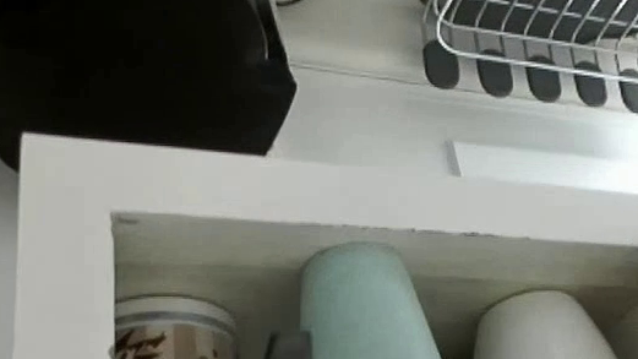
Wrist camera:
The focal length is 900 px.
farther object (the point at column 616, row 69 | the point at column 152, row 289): the point at column 616, row 69
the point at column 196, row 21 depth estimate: 60 cm
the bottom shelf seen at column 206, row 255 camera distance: 44 cm
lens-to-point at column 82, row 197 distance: 40 cm
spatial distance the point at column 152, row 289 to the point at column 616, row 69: 74 cm
